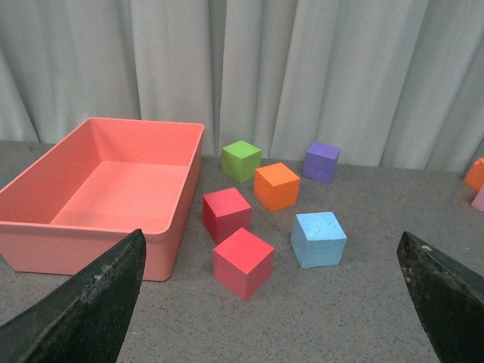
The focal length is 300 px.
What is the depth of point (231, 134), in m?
0.691
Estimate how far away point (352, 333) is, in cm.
37.1
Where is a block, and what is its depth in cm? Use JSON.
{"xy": [243, 257], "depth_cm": 38.9}
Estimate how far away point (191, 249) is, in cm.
47.1
